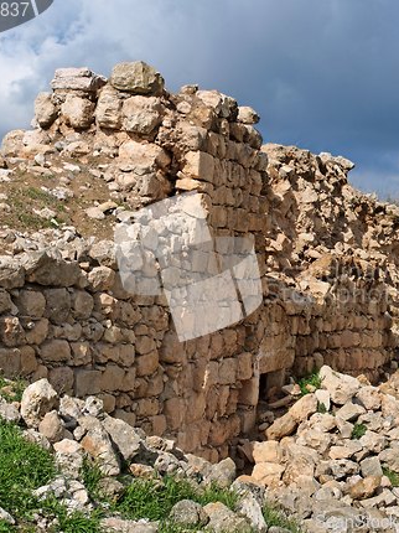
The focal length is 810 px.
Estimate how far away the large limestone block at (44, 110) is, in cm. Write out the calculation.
Edges: (46, 91), (46, 128)
Actual size ≈ 40.2 cm
Size in the image = 128 − 91 = 37 px
Depth = focal length × actual size / size in the image = 810 × 40.2 / 37 = 880.1 cm
